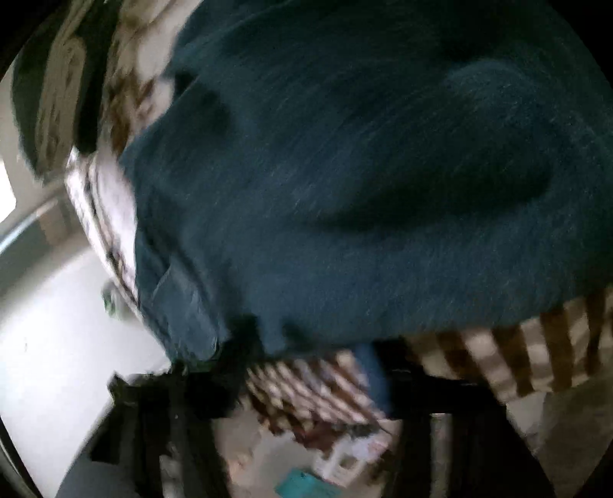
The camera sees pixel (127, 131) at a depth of 8 in.
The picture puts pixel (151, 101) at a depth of 6 in.
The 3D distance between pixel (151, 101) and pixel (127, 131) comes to 3 in.
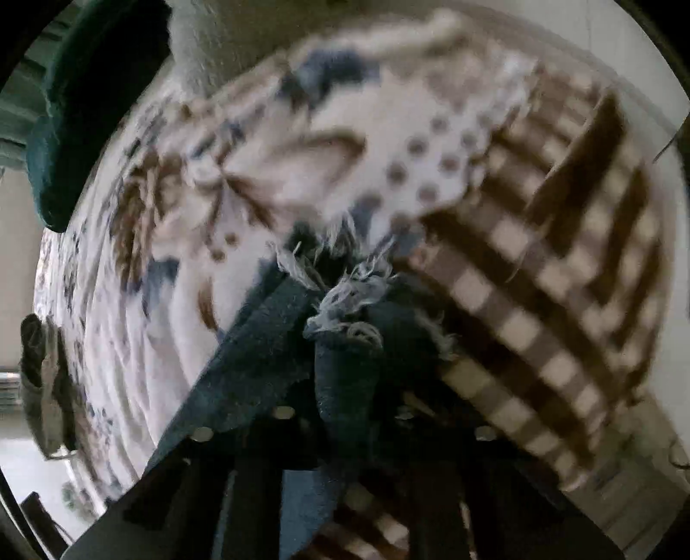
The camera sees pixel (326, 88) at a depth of 6 in.
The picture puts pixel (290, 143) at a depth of 6 in.
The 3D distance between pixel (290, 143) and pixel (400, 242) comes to 4 in.
